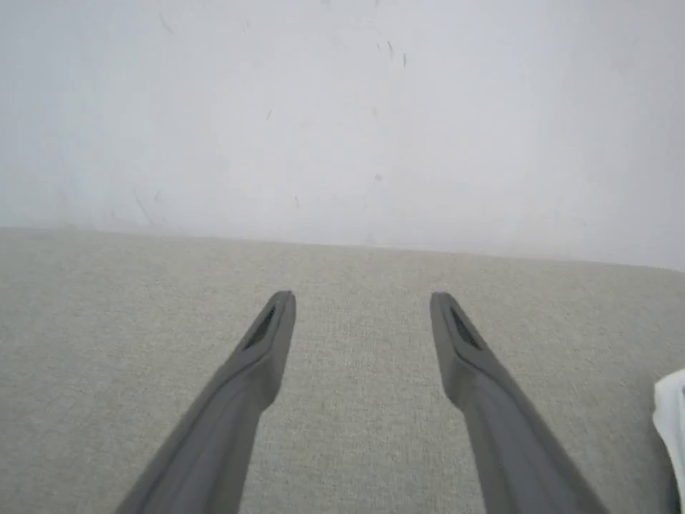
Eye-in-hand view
Input: Am I right that pixel (2, 194) is closer to the camera than pixel (324, 377), or not?
Output: no
Input: the depth at pixel (27, 330) (m)? Number only.
Output: 0.283
Input: Camera distance of pixel (636, 135) (m)? Number only.
Output: 0.429
Input: Does pixel (574, 275) or pixel (403, 447) sit farther from the camera?
Output: pixel (574, 275)
